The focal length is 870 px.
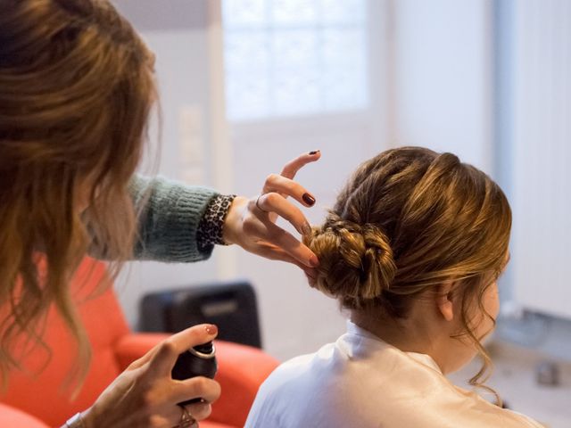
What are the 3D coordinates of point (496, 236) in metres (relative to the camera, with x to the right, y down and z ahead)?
(0.30, 0.03, 1.25)

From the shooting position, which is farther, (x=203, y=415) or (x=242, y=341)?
(x=242, y=341)

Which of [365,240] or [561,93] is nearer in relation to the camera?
[365,240]

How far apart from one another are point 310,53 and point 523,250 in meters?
1.17

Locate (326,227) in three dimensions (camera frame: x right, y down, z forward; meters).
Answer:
(0.06, 0.02, 1.29)

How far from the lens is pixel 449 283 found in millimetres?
1245

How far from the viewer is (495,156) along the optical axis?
363cm

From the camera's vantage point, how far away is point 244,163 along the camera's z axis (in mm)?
3404

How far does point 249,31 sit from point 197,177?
2.47 feet

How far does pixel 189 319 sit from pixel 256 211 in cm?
144

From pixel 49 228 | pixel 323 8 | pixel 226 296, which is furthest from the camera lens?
pixel 323 8

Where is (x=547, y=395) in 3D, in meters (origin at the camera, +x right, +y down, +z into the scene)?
(0.99, 0.69, 3.29)

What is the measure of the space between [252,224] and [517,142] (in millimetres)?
2226

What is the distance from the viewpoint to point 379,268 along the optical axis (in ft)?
3.94

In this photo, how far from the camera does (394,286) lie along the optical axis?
124cm

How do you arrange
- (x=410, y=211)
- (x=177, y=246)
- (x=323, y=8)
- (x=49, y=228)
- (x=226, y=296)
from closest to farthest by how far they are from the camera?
(x=49, y=228)
(x=410, y=211)
(x=177, y=246)
(x=226, y=296)
(x=323, y=8)

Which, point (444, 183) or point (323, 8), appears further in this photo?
point (323, 8)

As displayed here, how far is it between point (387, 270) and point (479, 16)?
248 cm

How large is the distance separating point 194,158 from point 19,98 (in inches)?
78.7

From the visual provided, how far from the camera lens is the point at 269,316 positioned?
3562mm

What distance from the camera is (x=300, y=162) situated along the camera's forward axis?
4.68 feet

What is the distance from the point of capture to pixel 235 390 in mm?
2088

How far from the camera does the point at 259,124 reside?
3447 millimetres
